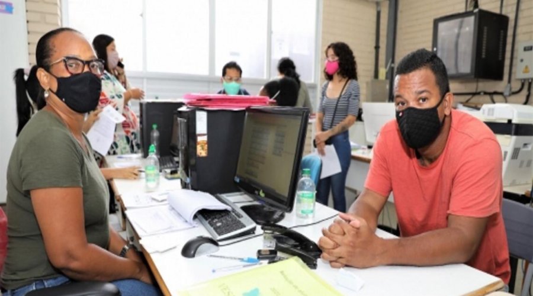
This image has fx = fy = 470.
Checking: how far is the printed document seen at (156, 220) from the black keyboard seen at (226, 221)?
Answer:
0.26 metres
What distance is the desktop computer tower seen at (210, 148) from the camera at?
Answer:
1.86 metres
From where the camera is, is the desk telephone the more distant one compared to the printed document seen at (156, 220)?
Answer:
Nope
